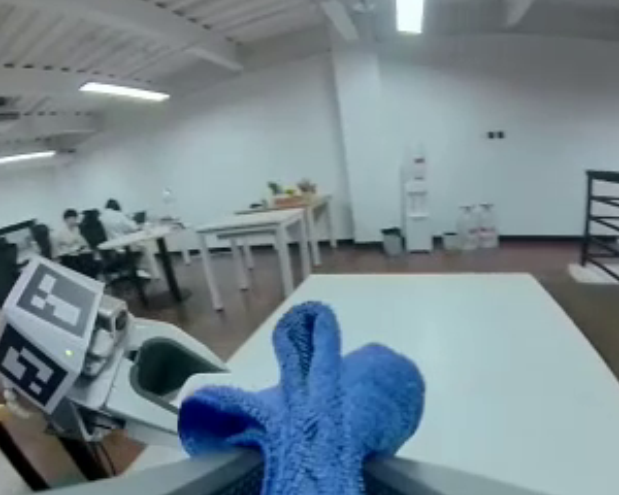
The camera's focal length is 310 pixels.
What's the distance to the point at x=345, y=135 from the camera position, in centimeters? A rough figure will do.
Maybe 391 cm.

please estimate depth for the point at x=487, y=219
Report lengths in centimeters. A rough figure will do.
That's 355 cm.

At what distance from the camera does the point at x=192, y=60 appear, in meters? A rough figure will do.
Looks like 4.06 m.

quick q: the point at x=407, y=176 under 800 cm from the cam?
Yes

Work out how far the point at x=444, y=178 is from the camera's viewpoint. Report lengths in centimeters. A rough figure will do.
Approximately 368 cm.

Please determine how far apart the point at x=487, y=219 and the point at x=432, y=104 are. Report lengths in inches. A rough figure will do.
62 in

